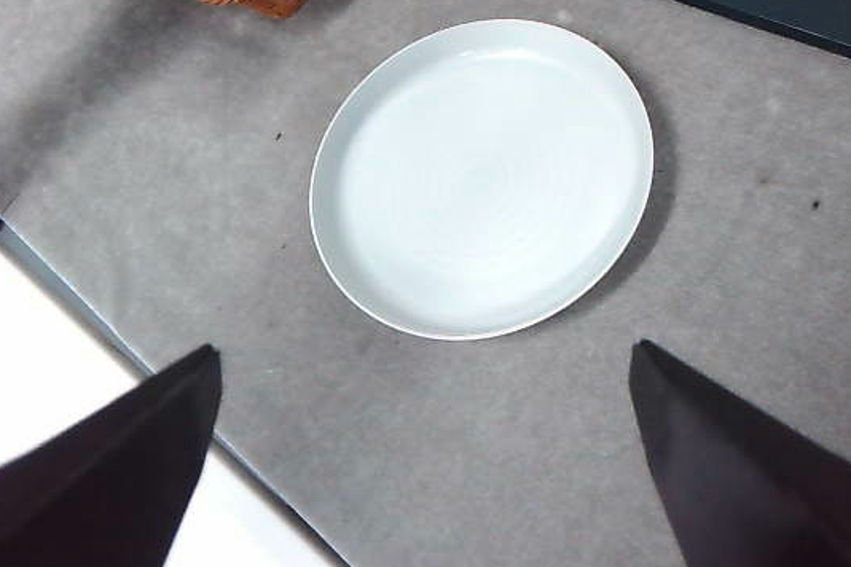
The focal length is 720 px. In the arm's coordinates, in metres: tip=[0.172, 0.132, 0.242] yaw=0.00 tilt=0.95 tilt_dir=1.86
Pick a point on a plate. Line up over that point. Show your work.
Plate: at (482, 175)
Going straight down, the gripper lands at: (618, 511)
Error right in the image ≈ -0.049 m
Error up in the image ≈ 0.167 m
Image right, in the arm's axes = (cos(yaw), sin(yaw)) = (cos(0.00), sin(0.00)) = (1.000, 0.000)
Image up, in the arm's axes = (-sin(yaw), cos(yaw)) = (0.000, 1.000)
Move = error right × image right + error up × image up = -0.049 × (1.000, 0.000) + 0.167 × (0.000, 1.000) = (-0.049, 0.167) m
New position = tip + move = (0.172, 0.132) + (-0.049, 0.167) = (0.123, 0.299) m
Length of the move = √((-0.049)² + 0.167²) = 0.174 m
Lined up to begin with (within 0.02 m)? 0.174 ≥ 0.02, so no
